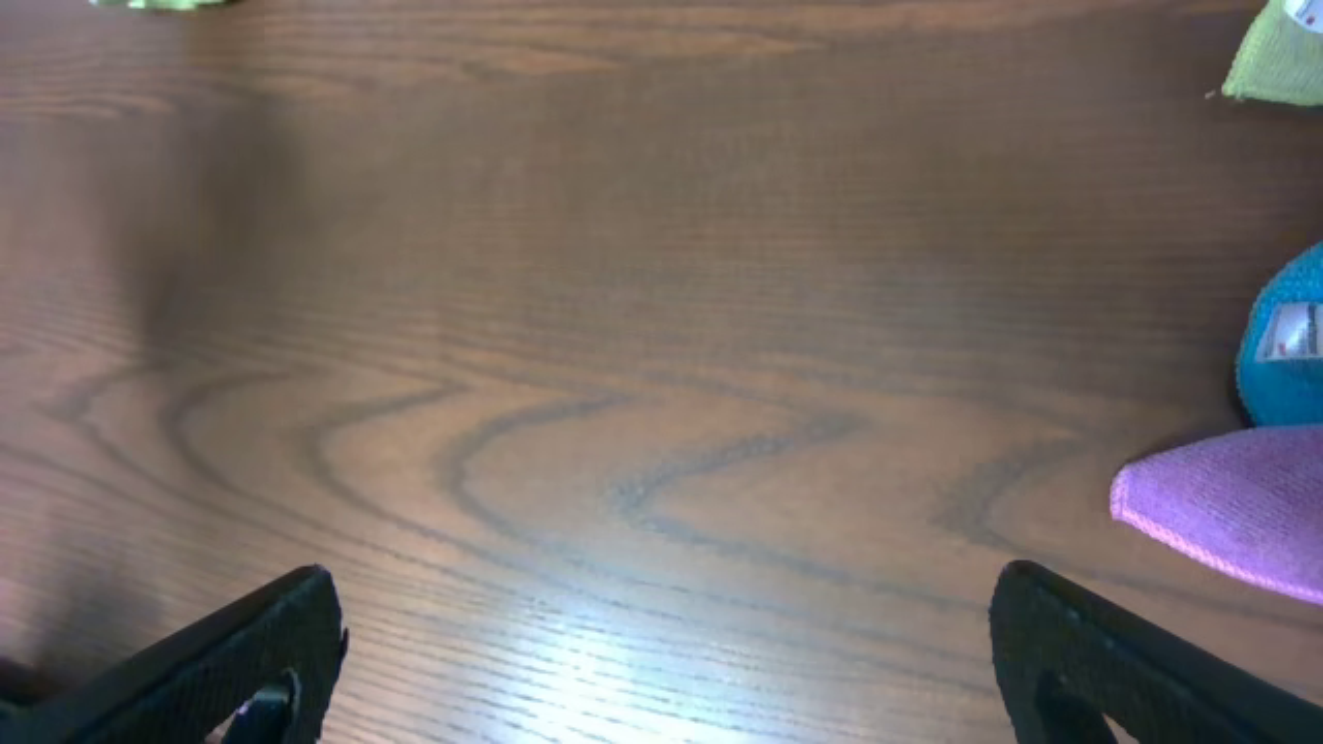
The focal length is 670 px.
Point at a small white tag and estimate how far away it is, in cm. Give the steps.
Position in the image: (1293, 339)
Edge pixels: (1289, 304), (1289, 358)
Span in pixels = 358 - 304 = 54 px
Actual span ≈ 1.9 cm
Depth = focal length × actual span / span in pixels = 670 × 1.9 / 54 = 23.6 cm
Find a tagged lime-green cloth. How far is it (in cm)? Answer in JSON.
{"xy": [1278, 58], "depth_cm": 24.1}
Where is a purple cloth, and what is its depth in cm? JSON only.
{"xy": [1220, 497], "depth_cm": 21.9}
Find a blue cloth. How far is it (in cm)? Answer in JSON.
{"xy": [1278, 385], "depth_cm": 22.9}
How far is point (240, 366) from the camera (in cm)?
39.4
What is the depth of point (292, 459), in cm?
36.7
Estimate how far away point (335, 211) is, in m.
0.40
